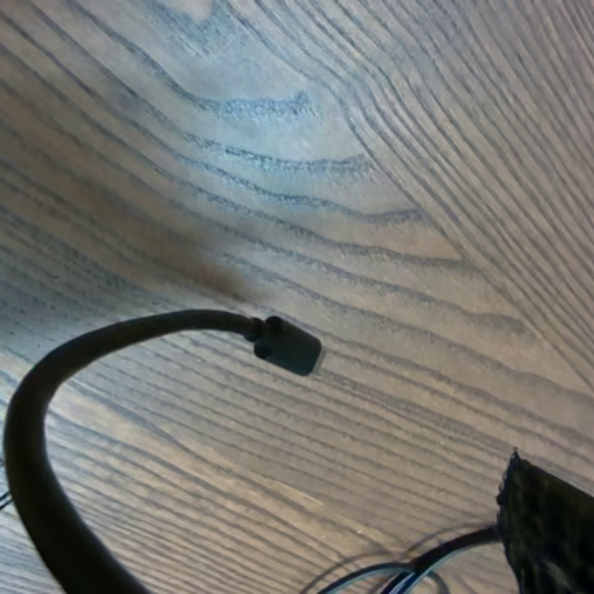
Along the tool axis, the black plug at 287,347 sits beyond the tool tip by 0.10 m.
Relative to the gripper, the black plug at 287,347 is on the right.
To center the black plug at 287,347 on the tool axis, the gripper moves 0.02 m to the right and 0.03 m down.
